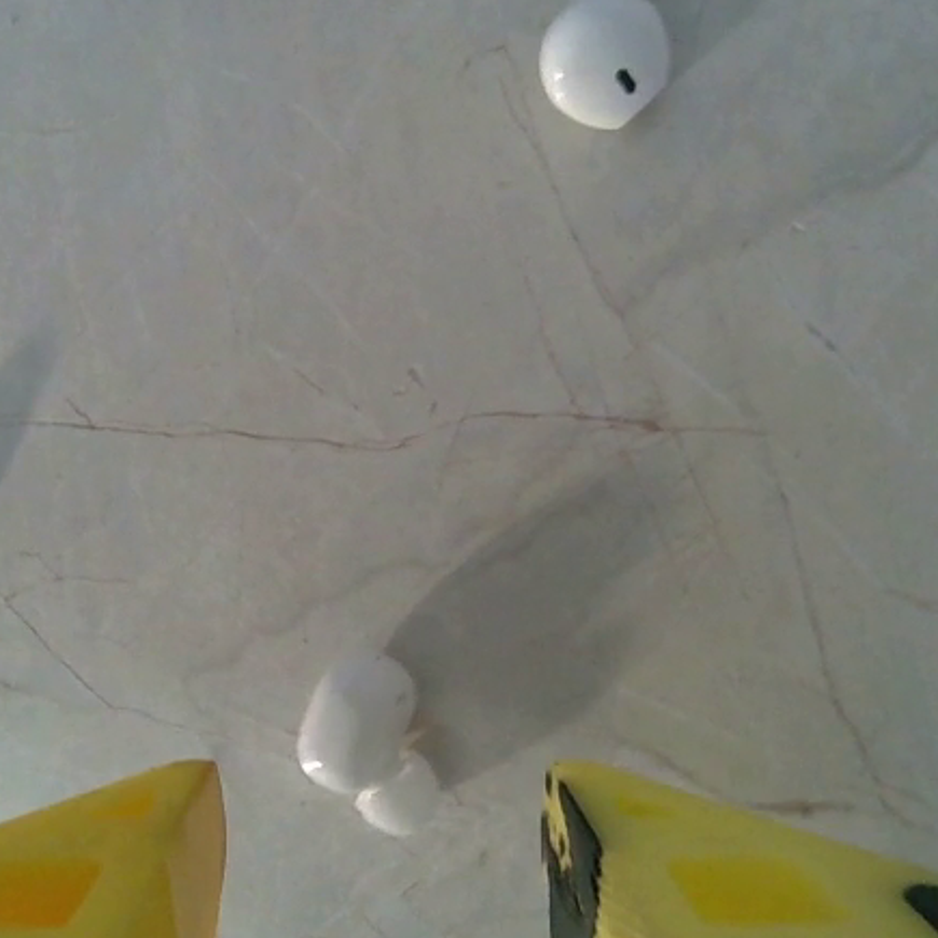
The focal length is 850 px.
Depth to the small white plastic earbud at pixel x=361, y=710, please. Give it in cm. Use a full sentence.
Relative to the camera, the small white plastic earbud at pixel x=361, y=710 sits at a depth of 12.9 centimeters.
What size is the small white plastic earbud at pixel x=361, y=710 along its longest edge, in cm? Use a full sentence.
The object referred to as the small white plastic earbud at pixel x=361, y=710 is roughly 2.7 centimeters long.
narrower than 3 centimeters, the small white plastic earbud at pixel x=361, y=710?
yes
